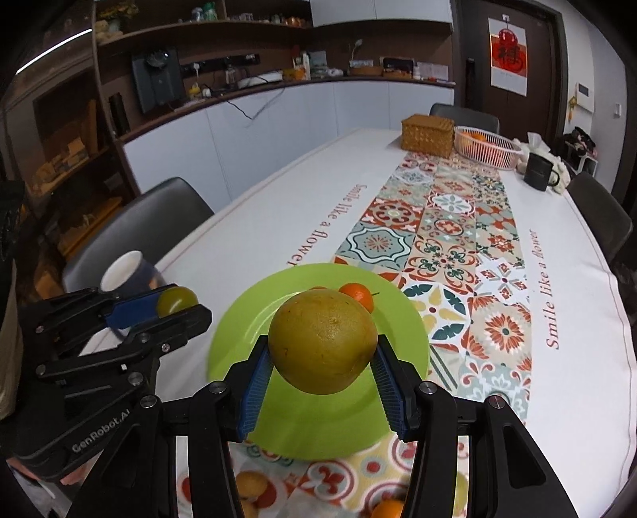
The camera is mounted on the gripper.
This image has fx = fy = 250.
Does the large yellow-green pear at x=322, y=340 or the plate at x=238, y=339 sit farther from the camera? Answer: The plate
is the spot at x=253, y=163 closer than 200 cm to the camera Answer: Yes
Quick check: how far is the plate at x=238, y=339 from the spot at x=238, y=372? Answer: 17.4 cm
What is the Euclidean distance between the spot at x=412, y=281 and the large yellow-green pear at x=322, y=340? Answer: 23.6 cm
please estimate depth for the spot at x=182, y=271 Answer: 36.5 cm
